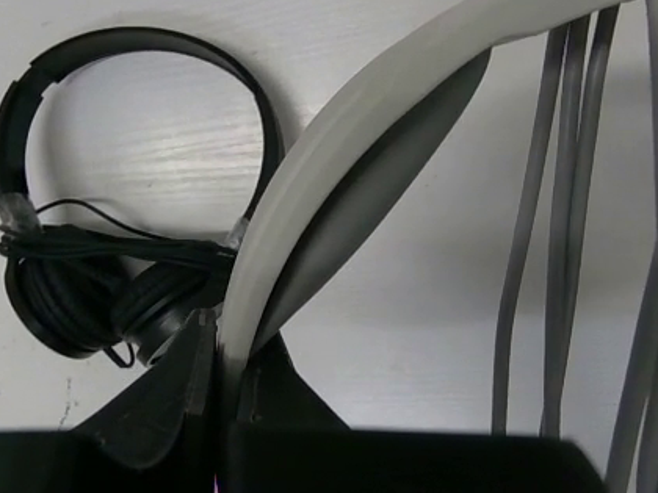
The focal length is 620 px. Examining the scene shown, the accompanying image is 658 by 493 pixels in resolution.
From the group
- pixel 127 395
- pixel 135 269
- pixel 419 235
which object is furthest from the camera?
pixel 419 235

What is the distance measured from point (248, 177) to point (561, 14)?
23.3 cm

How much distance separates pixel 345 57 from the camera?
1.011 ft

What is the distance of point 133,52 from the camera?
1.067 feet

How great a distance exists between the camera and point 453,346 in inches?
12.55

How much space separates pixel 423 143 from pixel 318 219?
0.076ft

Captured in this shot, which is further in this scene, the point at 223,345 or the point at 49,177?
the point at 49,177

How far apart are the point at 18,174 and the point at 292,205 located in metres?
0.26

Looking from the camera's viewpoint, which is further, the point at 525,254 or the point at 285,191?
the point at 525,254

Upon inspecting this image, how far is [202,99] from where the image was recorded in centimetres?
32.2

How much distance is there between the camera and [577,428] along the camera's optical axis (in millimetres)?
314

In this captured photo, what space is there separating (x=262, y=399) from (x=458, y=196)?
232 millimetres

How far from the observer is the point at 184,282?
275mm

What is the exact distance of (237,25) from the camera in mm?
314

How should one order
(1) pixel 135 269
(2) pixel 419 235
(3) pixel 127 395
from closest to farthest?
(3) pixel 127 395 → (1) pixel 135 269 → (2) pixel 419 235

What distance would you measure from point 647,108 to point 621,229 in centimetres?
5.5

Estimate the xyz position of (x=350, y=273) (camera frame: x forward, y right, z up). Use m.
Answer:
(0.323, 0.010, -0.014)

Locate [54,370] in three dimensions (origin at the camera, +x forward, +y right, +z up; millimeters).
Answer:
(362, -169, -76)

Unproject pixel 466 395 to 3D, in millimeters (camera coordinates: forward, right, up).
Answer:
(321, 69, -76)

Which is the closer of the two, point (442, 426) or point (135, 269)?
point (135, 269)

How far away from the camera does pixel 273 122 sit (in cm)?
29.2

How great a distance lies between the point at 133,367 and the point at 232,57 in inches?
7.24

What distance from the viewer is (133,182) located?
0.34m
